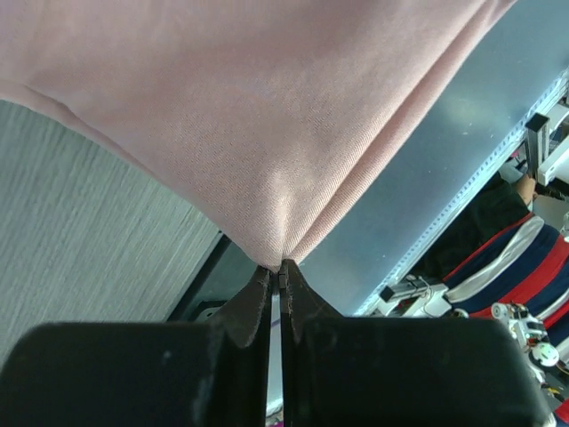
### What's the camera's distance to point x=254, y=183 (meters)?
about 0.123 meters

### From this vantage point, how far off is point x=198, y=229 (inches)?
about 11.1 inches

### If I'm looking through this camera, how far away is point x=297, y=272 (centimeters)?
about 11.9 centimeters

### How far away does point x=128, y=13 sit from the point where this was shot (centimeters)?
about 13.7 centimeters

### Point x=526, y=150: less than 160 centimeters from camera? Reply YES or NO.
YES

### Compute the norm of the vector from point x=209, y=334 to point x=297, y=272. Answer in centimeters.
about 8.8 centimeters

